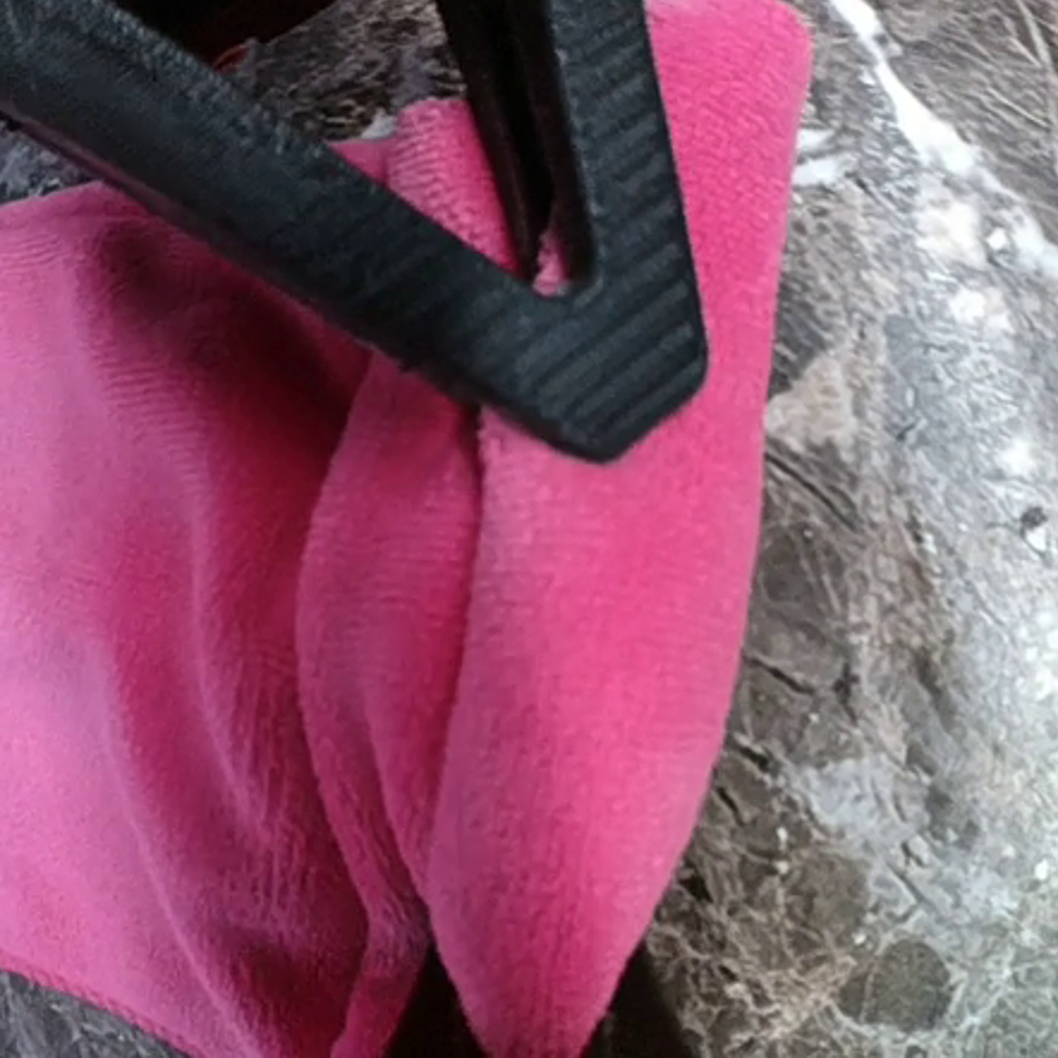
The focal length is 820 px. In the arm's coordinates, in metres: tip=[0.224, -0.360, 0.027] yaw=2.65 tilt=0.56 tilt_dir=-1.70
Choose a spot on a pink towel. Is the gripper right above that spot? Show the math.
Pink towel: pixel (221, 673)
Going straight down, the gripper lands at: (538, 921)
Gap right in the picture ≈ -0.041 m
Gap up in the picture ≈ 0.032 m
Picture right, in the arm's axes = (cos(yaw), sin(yaw)) = (cos(2.65), sin(2.65)) = (-0.882, 0.472)
Picture up, in the arm's axes = (-sin(yaw), cos(yaw)) = (-0.472, -0.882)
Move = gap right * picture right + gap up * picture up = -0.041 * (-0.882, 0.472) + 0.032 * (-0.472, -0.882) = (0.021, -0.048) m
Goal = tip + move = (0.224, -0.360) + (0.021, -0.048) = (0.245, -0.408) m
Distance to move = sqrt(0.021^2 + (-0.048)^2) = 0.052 m
Lined up (within 0.02 m)? 0.052 >= 0.02, so no
